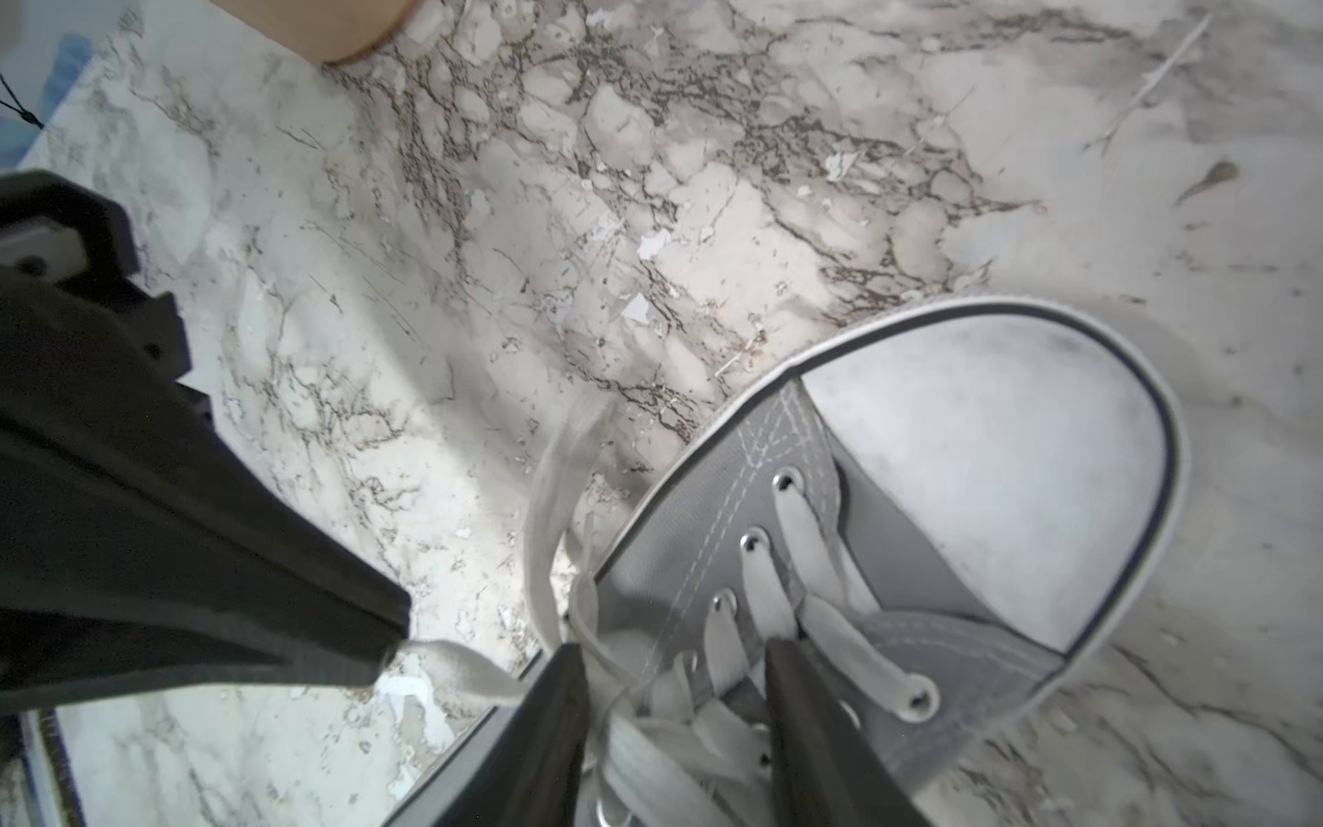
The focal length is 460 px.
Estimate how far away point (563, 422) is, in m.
0.160
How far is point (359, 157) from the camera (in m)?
0.224
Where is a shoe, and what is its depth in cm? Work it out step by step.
Position in the image: (916, 509)
Edges: (539, 635), (1183, 489)
Size in pixels = √((1183 − 539)² + (635 − 489)²) = 660 px
True size ≈ 13.4 cm
Distance from the camera = focal length × true size ÷ size in pixels = 460 × 13.4 ÷ 660 = 9.3 cm
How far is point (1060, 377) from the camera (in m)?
0.089
